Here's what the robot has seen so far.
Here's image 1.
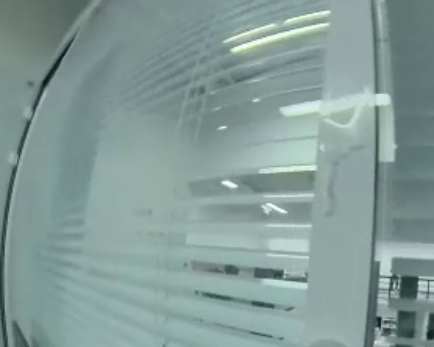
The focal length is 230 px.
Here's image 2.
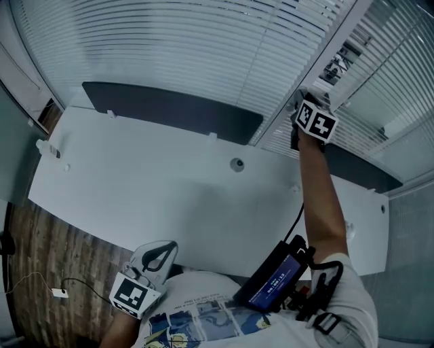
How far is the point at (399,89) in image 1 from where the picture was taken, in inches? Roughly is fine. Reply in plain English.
Its depth is about 5 in.
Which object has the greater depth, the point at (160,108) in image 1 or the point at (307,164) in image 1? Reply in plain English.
It would be the point at (160,108) in image 1.
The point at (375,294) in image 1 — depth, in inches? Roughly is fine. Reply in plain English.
3 in.
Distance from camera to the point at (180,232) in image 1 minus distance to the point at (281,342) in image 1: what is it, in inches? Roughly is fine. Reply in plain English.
My estimate is 4 in.
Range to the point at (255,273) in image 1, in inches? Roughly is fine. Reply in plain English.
Somewhere near 6 in.
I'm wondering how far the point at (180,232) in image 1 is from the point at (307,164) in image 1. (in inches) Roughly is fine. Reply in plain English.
5 in
